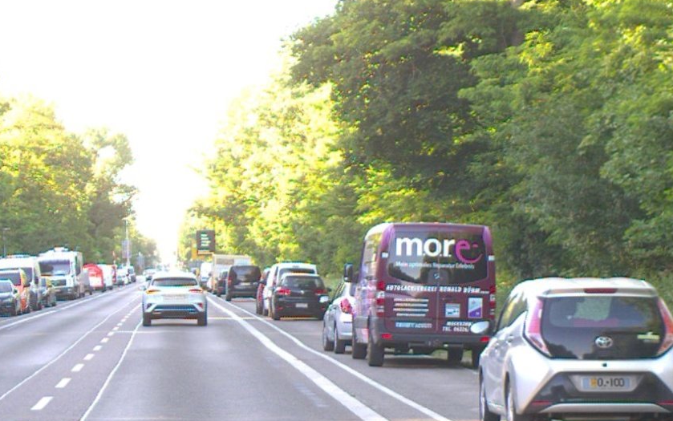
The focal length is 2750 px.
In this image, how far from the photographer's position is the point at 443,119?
257 feet

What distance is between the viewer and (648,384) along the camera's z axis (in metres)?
23.9

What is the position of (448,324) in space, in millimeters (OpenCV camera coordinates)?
(1785, 1801, 43781)

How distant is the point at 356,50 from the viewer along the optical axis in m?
78.3

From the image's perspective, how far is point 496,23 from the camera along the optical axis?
252ft

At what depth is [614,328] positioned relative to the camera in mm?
24202

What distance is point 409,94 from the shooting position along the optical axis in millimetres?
78618

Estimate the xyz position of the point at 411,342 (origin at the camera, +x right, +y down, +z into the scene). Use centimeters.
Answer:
(121, 213, 4489)

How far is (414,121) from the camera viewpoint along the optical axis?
7927 cm

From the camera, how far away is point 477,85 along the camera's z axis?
77843mm

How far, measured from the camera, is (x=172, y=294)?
2992 inches
